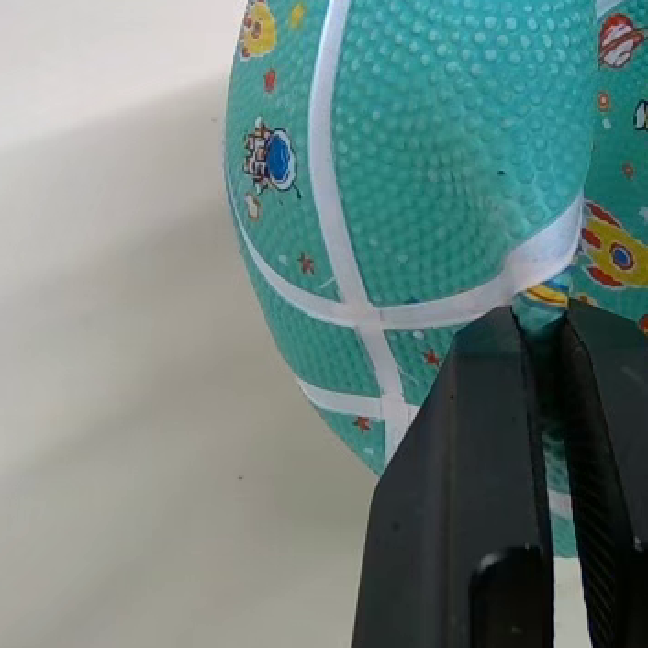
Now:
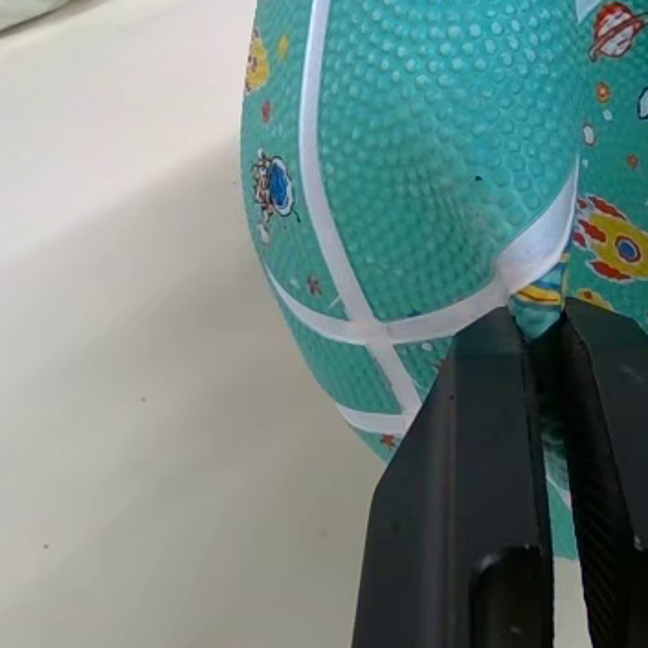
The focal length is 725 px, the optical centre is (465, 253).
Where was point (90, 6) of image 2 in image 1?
out of view
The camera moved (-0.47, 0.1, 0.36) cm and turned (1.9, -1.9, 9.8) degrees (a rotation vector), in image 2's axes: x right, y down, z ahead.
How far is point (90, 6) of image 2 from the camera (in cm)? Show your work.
In image 1: out of view, so can't triangulate
Depth ≈ 37.7 cm
